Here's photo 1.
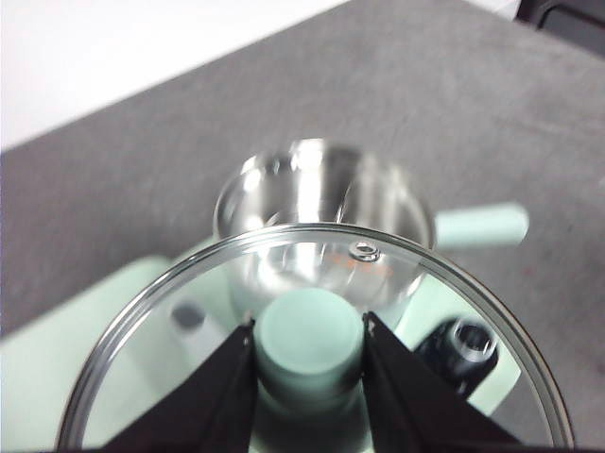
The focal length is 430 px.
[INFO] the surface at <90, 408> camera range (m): 0.146
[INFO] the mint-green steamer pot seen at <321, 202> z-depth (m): 0.363
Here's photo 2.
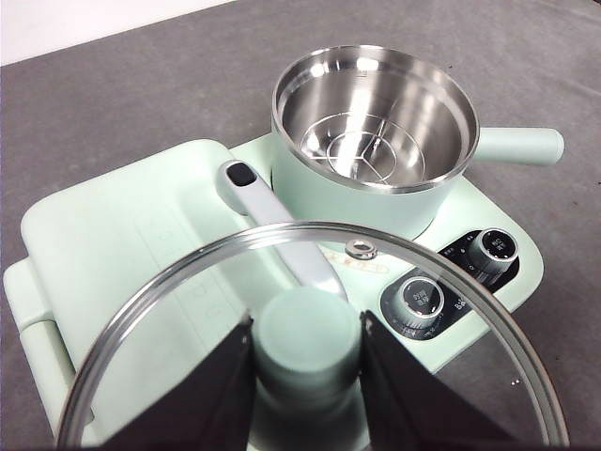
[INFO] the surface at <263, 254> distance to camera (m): 0.306
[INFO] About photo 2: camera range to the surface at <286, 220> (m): 0.279
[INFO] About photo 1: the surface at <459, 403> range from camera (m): 0.077
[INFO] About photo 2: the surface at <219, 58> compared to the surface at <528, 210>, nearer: surface at <528, 210>
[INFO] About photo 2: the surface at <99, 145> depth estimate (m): 0.465
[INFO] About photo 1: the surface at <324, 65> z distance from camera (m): 0.655
